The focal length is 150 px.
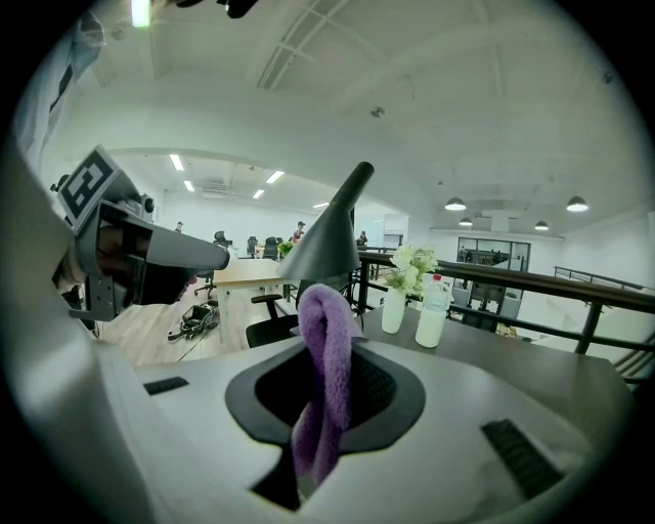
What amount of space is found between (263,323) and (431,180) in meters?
4.934

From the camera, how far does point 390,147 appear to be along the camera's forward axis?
277.6 centimetres

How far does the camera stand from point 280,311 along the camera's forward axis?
214.1 cm

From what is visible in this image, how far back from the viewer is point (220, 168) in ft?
12.709

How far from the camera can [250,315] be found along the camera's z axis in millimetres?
2017

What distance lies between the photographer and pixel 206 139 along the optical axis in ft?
4.300

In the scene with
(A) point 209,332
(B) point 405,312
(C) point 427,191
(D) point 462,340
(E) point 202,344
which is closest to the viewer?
(D) point 462,340

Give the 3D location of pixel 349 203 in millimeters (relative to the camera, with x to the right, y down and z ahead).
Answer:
(38, -103, 281)

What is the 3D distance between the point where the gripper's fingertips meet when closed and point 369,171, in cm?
33.9

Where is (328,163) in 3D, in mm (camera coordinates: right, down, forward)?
(-23, -1631, 2427)

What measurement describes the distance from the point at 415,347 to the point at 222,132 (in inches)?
105.57

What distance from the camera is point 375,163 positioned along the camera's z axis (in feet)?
9.601

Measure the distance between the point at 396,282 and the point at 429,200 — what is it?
18.220ft

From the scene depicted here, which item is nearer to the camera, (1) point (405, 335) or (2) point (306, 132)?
(1) point (405, 335)

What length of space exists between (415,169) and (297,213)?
449.5cm

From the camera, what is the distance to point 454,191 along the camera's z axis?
370.5 cm

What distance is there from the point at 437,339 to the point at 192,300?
10.310 feet

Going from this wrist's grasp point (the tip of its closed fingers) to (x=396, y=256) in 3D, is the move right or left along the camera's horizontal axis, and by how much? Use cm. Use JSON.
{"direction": "right", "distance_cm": 22.5}

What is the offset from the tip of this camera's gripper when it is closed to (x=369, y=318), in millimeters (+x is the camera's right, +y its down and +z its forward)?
(184, 215, 524)

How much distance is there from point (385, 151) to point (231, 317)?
4.224 metres

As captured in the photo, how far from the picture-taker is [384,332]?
52.1 centimetres

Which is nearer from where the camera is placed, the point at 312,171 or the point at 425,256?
the point at 425,256

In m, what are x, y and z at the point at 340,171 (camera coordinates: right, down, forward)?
(0.201, -1.581, 2.615)

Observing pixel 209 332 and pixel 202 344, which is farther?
pixel 209 332

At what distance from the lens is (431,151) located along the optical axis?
255.9 cm

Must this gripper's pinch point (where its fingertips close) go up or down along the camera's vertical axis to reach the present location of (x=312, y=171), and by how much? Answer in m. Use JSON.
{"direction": "up", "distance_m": 1.465}

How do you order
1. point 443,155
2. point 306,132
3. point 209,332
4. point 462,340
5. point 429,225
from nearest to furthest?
point 462,340
point 209,332
point 306,132
point 443,155
point 429,225
